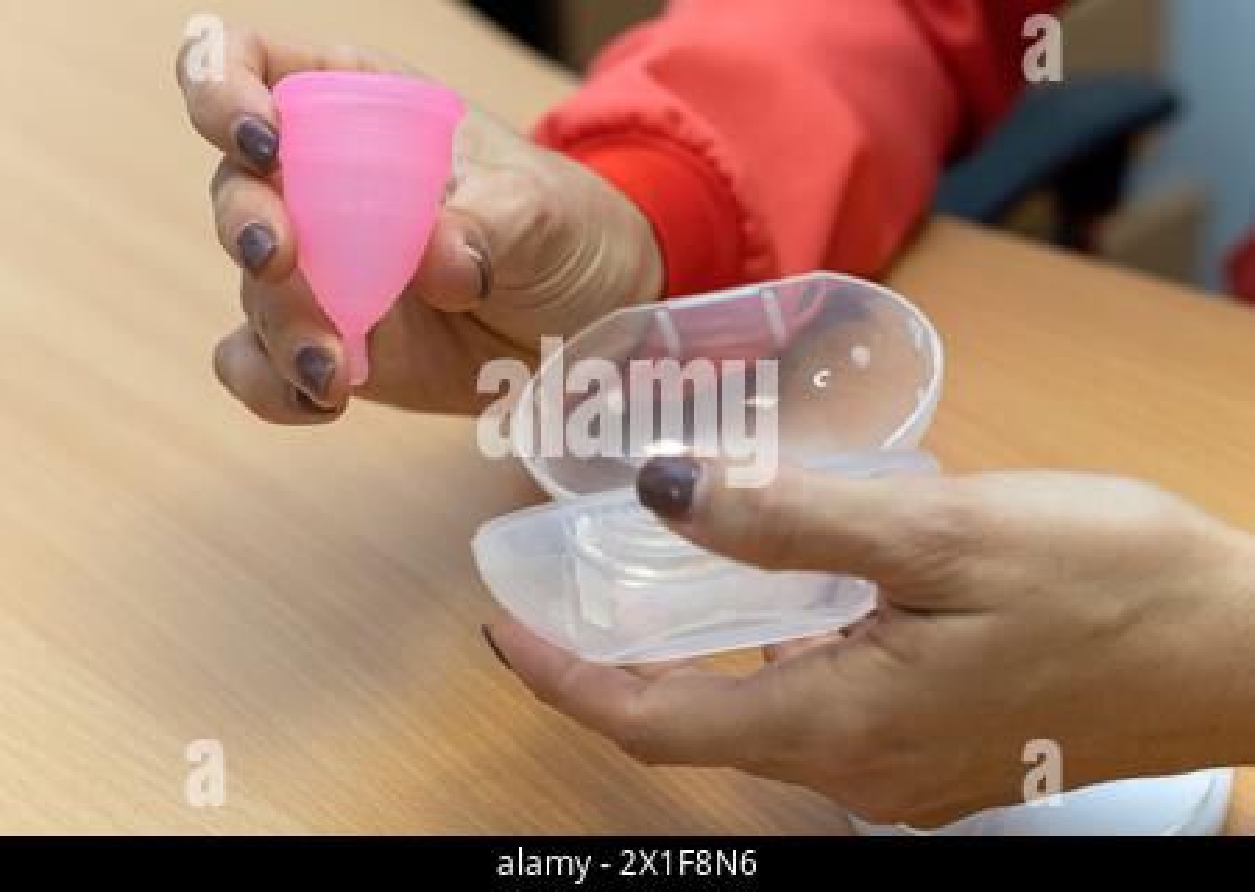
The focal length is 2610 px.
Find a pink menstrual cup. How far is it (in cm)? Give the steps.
Pixel: (363, 188)
Edges: (355, 386), (369, 76)
Size in pixels = √((369 - 355)² + (386 - 76)²) = 310 px
True size ≈ 7.1 cm
Depth = focal length · true size / size in pixels = 2610 · 7.1 / 310 = 59.8 cm
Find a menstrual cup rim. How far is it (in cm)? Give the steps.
Pixel: (366, 90)
Edges: (274, 87), (461, 101)
Size in pixels = √((461 - 274)² + (101 - 87)²) = 188 px
True size ≈ 4.2 cm
Depth = focal length · true size / size in pixels = 2610 · 4.2 / 188 = 58.3 cm
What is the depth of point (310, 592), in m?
0.689
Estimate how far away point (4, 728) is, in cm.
64.9
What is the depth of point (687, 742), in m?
0.594
